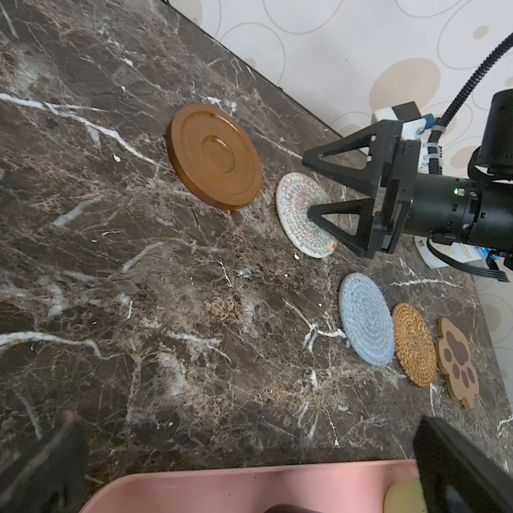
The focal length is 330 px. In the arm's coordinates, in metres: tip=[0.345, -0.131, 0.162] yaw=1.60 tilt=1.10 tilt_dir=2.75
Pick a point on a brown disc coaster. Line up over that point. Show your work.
Brown disc coaster: at (411, 331)
Going straight down, the gripper lands at: (89, 441)
Error right in the image ~ 0.401 m
Error up in the image ~ 0.121 m
Image right, in the arm's axes = (cos(yaw), sin(yaw)) = (cos(1.60), sin(1.60)) = (-0.029, 1.000)
Image up, in the arm's axes = (-sin(yaw), cos(yaw)) = (-1.000, -0.029)
Move = error right * image right + error up * image up = 0.401 * (-0.029, 1.000) + 0.121 * (-1.000, -0.029) = (-0.133, 0.397) m
Goal = tip + move = (0.345, -0.131) + (-0.133, 0.397) = (0.212, 0.266) m
Distance to move = sqrt((-0.133)**2 + 0.397**2) = 0.419 m
Lined up before moving (within 0.02 m)? 0.419 >= 0.02, so no
